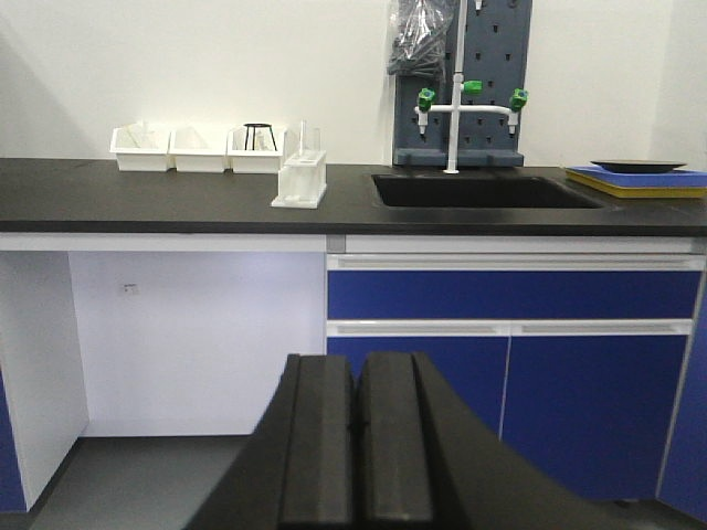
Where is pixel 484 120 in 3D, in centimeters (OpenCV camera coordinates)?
(41.3, -40.1, 173.1)

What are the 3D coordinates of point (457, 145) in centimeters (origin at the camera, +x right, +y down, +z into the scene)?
(33.2, -32.7, 174.4)

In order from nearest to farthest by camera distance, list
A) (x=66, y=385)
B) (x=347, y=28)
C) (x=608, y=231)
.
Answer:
(x=608, y=231) < (x=66, y=385) < (x=347, y=28)

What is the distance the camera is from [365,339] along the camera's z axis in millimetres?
1143

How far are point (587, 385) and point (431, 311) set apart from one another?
38.8cm

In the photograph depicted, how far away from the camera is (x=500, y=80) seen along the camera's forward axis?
1696 mm

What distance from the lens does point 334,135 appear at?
5.754 feet

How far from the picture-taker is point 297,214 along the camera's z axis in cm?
110.6

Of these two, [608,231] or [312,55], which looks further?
[312,55]

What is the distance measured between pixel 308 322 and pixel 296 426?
1.431 m

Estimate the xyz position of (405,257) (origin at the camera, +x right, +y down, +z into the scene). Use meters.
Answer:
(0.106, 0.020, 1.098)

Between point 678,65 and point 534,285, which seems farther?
point 678,65

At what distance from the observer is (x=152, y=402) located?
5.096 ft

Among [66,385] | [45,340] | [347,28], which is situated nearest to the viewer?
[45,340]

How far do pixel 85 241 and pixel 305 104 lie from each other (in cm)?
88.4

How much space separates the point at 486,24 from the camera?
1.648 metres

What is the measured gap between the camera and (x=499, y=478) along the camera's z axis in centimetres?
7.4

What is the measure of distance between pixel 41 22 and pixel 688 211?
5.901 feet

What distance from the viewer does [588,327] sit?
3.831 ft

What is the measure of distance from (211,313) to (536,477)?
57.99 inches

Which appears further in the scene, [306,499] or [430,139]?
[430,139]

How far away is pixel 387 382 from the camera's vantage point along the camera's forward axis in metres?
0.101

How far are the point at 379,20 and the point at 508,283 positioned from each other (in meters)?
0.960
